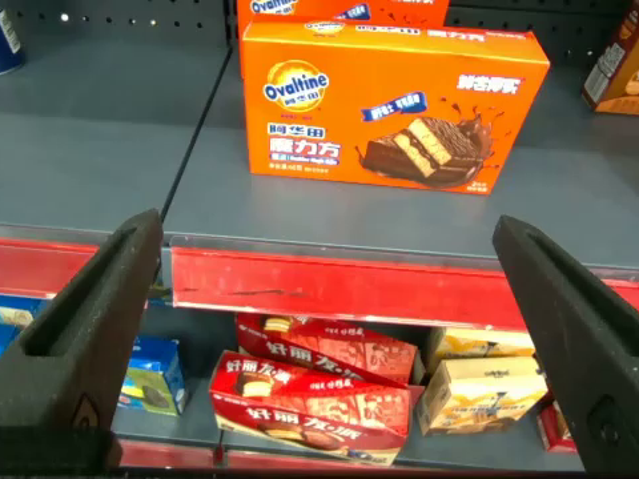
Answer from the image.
Between point 384,105 and point 60,20, the one closer to the camera is point 384,105.
From point 466,425 to the orange wafer box at 389,108 it is 18.5 inches.
Comparing the orange wafer box at 389,108 and point 466,425, the more distant object is point 466,425.
